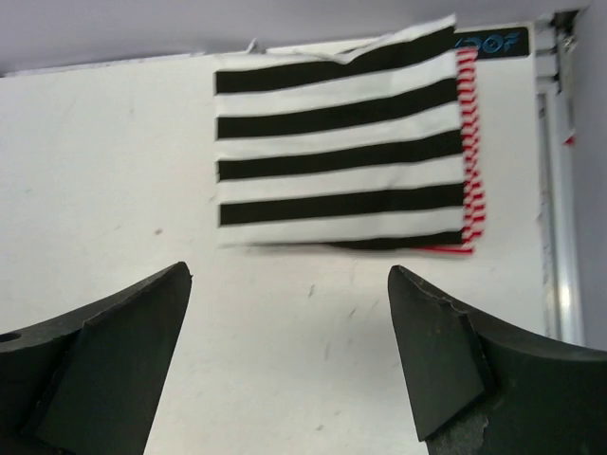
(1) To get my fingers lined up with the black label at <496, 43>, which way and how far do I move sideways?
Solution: right: 19.6 centimeters
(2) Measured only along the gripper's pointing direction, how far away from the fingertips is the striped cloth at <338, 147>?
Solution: 16.3 centimeters
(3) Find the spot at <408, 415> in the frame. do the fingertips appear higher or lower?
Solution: higher
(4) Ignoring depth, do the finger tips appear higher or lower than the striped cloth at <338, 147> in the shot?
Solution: lower
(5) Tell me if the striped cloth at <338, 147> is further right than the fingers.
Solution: yep
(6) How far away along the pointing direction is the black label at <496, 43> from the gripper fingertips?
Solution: 29.8 centimeters
